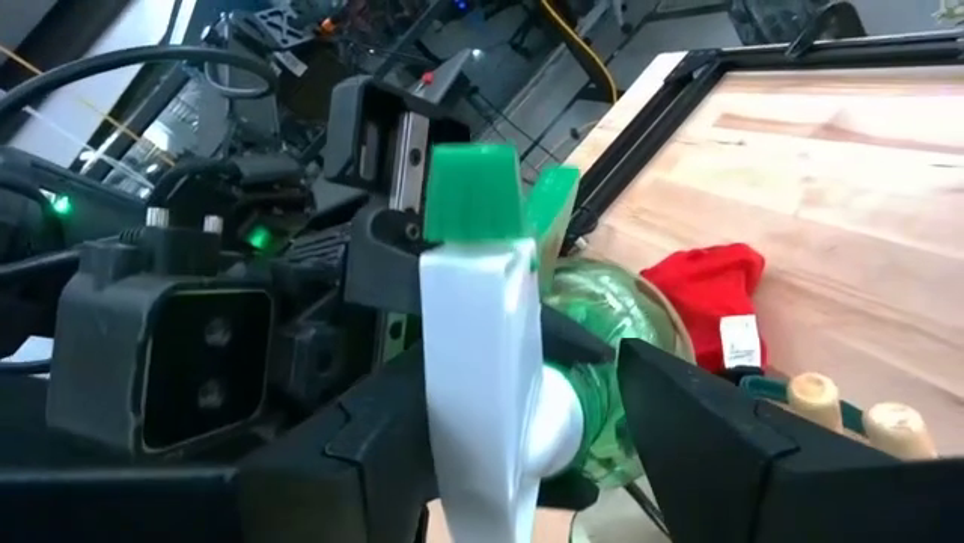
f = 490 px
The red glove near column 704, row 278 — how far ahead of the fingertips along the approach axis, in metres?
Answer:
About 0.288 m
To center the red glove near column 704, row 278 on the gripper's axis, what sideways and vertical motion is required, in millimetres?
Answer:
Right by 169 mm; down by 94 mm
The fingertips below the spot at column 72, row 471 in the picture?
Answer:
No
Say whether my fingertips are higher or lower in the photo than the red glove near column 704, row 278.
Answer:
Lower
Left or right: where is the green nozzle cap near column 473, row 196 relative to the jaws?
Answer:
Left
